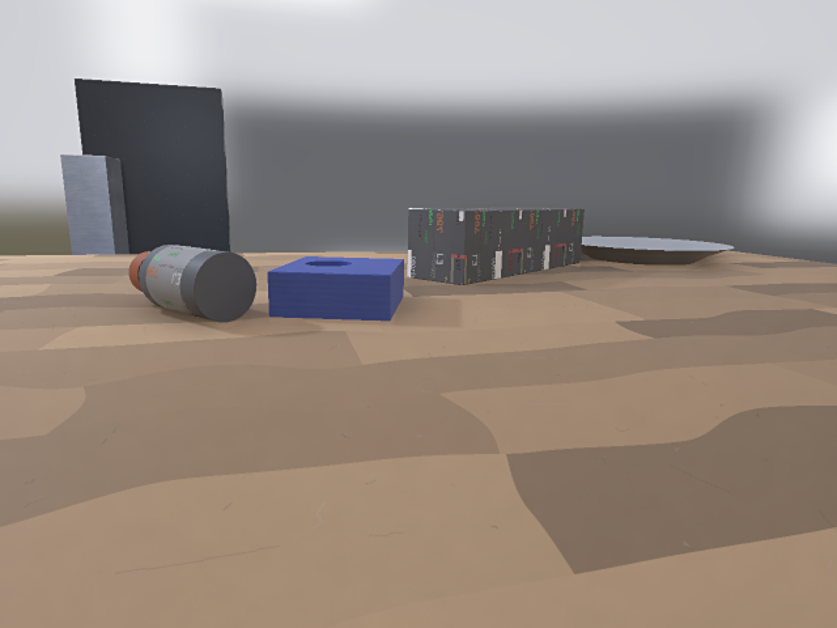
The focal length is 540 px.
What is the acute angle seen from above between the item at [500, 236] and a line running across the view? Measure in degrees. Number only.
50

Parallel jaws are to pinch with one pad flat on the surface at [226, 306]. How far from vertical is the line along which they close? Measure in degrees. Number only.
90

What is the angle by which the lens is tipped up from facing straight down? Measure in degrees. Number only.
78

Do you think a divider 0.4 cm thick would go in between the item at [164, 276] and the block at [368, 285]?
Yep

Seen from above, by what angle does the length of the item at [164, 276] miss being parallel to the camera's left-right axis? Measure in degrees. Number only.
38

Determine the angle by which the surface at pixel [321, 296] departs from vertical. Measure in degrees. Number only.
0

